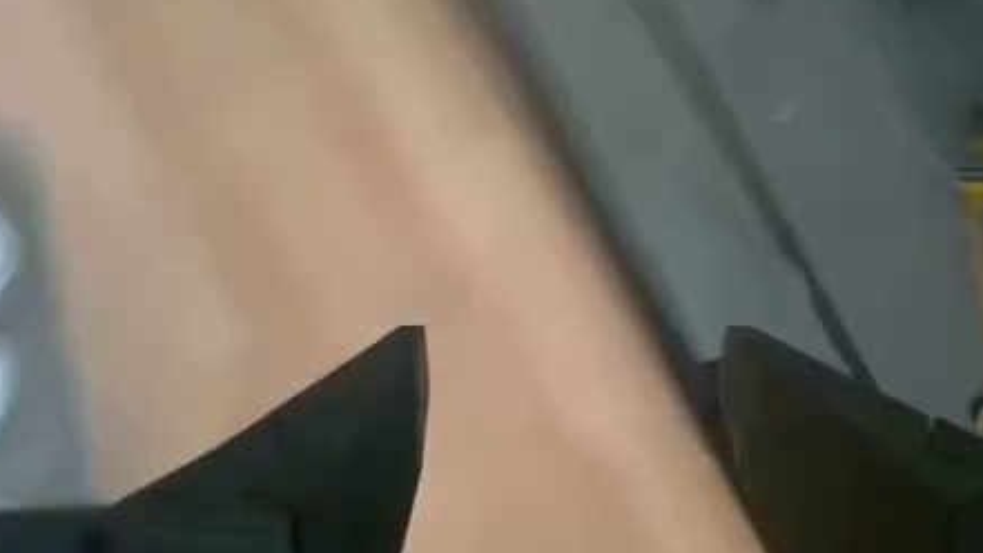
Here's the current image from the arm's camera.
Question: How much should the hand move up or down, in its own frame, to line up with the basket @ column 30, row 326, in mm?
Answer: 102mm down

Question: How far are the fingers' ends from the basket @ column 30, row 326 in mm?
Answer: about 338mm

